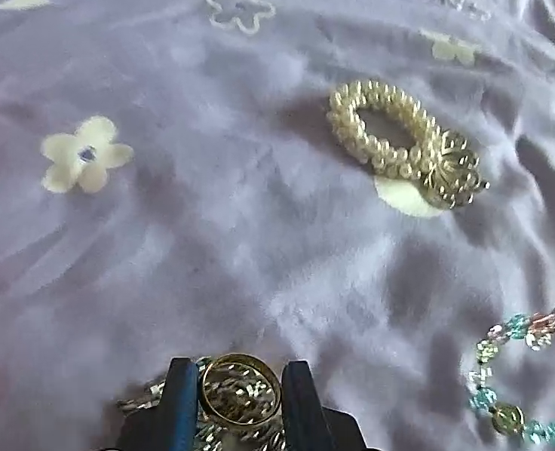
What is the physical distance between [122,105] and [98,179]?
4.6 centimetres

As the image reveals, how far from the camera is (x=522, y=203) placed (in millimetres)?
219

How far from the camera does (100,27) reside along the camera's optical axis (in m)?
0.241

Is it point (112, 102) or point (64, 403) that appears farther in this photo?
point (112, 102)

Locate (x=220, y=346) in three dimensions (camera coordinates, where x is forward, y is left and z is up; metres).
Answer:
(0.151, 0.019, -0.040)

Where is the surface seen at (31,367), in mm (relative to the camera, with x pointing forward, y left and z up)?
(135, 82, -47)

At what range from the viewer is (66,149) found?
0.632 feet

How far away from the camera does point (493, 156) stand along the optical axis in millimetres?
238

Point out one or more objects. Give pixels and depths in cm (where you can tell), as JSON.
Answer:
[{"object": "purple bedsheet", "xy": [147, 251], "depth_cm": 16.9}, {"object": "pastel beaded bracelet", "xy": [524, 409]}, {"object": "silver butterfly", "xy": [400, 142], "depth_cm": 22.5}, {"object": "silver chain bracelet", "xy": [237, 417]}]

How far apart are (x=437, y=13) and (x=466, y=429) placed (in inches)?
12.02

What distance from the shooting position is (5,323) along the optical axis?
14.3cm

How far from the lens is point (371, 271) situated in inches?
7.09

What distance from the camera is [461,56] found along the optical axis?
11.06 inches

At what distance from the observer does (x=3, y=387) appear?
12.9 cm

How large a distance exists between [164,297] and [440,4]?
35.3cm

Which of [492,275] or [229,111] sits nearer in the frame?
[492,275]

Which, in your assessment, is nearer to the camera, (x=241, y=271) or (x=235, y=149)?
(x=241, y=271)

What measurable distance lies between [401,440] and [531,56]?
33.7cm
